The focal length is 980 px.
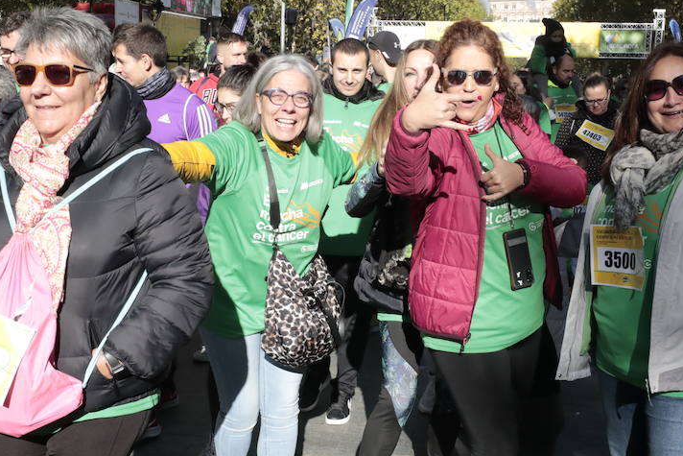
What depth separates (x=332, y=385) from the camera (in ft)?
19.2

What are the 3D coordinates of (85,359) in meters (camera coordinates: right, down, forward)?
(-0.67, 0.34, 2.53)

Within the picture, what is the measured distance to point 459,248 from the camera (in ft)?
10.6

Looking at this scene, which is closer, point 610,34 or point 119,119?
point 119,119

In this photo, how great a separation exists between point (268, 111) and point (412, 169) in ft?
2.87

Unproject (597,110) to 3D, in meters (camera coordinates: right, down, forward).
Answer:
(2.01, -0.92, 7.82)

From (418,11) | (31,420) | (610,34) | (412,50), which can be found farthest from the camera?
(418,11)

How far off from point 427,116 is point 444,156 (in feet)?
1.33

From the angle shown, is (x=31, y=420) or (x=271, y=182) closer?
(x=31, y=420)

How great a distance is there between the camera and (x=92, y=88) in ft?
8.85

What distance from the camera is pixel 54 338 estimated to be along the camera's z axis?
8.00 ft

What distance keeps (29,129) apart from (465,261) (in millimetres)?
1433

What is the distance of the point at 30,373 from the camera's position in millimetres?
2399

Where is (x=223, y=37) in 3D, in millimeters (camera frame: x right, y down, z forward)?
(-915, -1476, 7614)

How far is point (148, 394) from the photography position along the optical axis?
271cm

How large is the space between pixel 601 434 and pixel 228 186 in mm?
2872

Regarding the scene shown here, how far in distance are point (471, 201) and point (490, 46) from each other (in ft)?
1.76

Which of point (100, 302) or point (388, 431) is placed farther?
point (388, 431)

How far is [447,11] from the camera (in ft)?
248

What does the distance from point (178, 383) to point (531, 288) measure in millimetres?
3287

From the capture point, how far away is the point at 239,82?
5706 mm

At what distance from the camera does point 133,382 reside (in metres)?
2.61

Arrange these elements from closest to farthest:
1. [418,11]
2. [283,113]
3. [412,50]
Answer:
[283,113]
[412,50]
[418,11]
